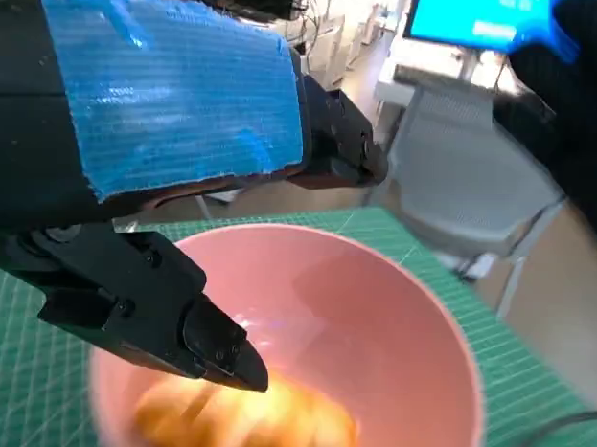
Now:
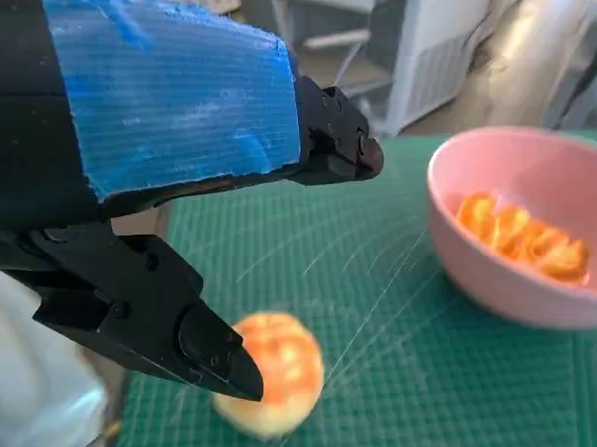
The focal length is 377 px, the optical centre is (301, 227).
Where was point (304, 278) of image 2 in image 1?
out of view
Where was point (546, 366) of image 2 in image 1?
out of view
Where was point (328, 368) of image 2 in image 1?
out of view
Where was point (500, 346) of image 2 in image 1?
out of view
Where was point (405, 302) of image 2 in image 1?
out of view
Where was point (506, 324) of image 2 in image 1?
out of view
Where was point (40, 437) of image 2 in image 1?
out of view
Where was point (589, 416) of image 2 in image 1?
out of view
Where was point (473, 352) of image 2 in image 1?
out of view
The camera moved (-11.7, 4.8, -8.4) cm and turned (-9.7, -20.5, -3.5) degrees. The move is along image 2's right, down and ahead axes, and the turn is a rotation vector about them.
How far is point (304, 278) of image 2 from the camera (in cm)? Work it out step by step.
Same point in image 1: out of view, so can't triangulate
Depth ≈ 33.7 cm
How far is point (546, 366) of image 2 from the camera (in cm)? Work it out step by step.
Same point in image 1: out of view, so can't triangulate
Depth ≈ 28.0 cm
